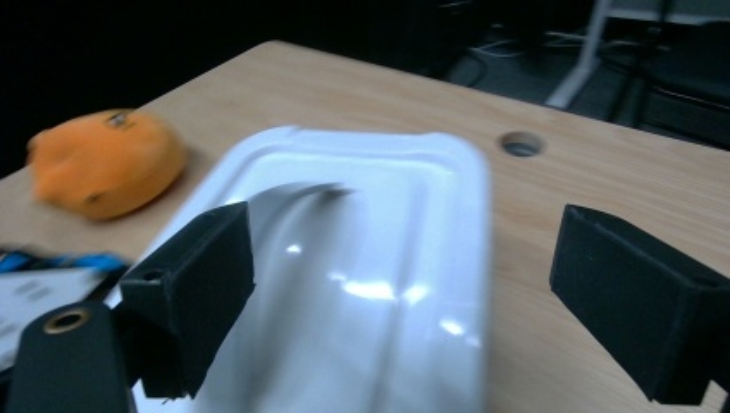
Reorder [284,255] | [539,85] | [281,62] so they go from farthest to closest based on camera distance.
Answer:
[539,85], [281,62], [284,255]

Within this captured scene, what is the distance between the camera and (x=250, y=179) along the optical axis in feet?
0.75

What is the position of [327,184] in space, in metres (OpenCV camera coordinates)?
(-0.021, -0.012, 0.215)

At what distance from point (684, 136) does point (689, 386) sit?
167.1 centimetres

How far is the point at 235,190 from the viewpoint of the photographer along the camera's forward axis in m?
0.22

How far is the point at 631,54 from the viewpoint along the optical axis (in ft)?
5.68

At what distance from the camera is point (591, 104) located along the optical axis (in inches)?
60.14

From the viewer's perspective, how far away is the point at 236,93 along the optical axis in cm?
60.3

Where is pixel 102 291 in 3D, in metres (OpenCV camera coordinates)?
(-0.179, 0.059, 0.254)

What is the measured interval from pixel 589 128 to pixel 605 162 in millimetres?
61

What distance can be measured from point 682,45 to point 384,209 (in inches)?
43.90

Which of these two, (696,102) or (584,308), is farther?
(696,102)

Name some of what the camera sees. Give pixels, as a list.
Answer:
- lid [371, 258]

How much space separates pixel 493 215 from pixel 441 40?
163.8cm

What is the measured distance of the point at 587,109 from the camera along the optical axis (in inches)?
59.31

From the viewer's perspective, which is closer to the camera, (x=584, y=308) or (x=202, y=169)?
(x=584, y=308)

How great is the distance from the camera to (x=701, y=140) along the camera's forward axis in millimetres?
1290

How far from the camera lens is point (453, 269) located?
0.17 m
